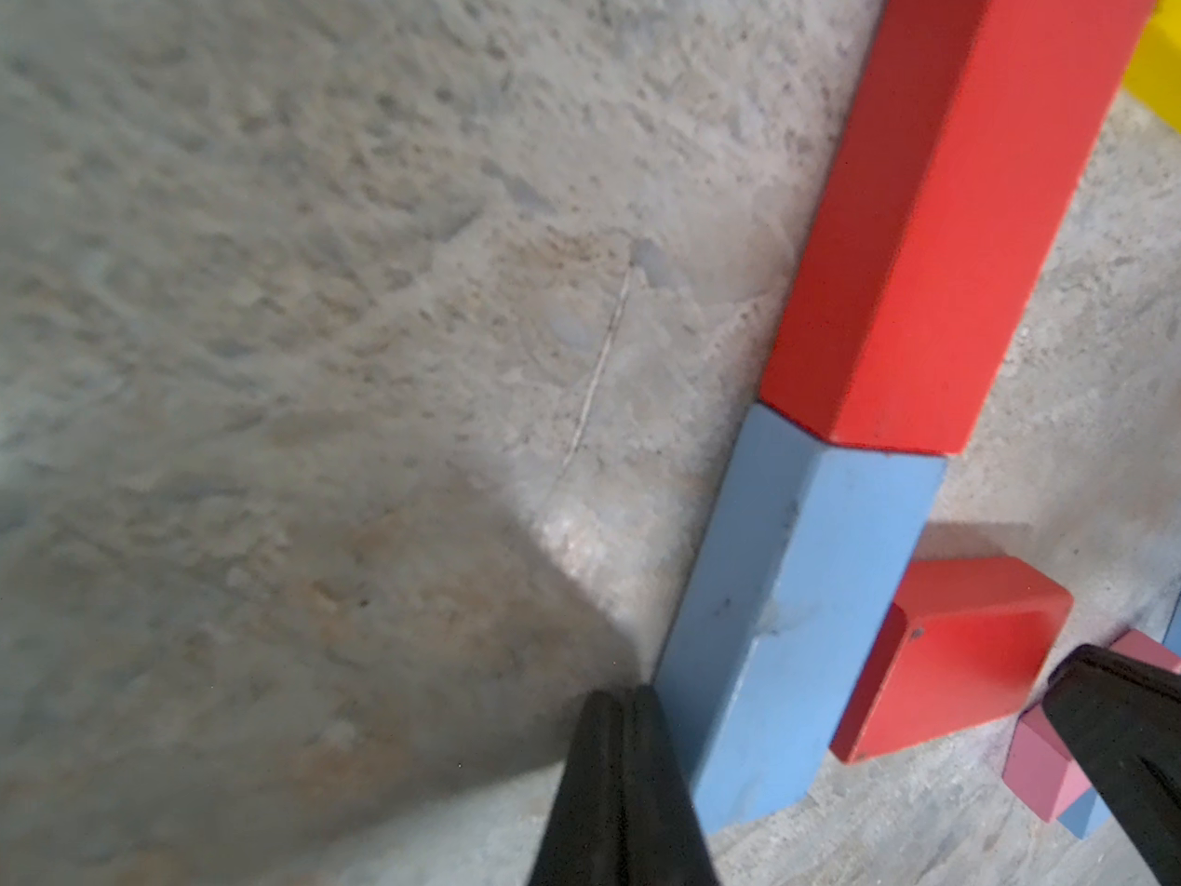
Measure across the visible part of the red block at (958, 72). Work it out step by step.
Physical size ≈ 3.0 cm
Endpoints: (875, 37), (1097, 131)
Apparent size = √((1097 − 875)² + (131 − 37)²) = 241 px
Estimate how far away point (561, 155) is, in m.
0.061
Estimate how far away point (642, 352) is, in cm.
7.3
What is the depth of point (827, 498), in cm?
7.8
